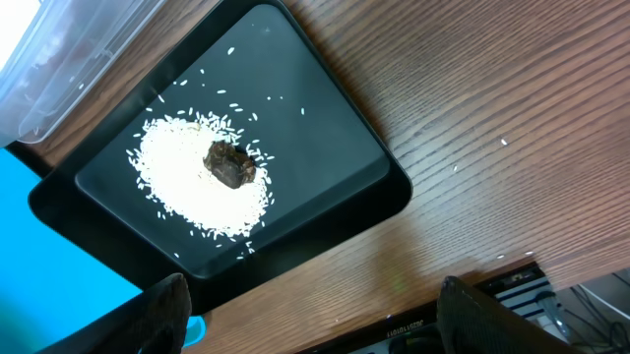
remaining fingertip advance to the black tray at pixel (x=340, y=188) = 18.4 centimeters.
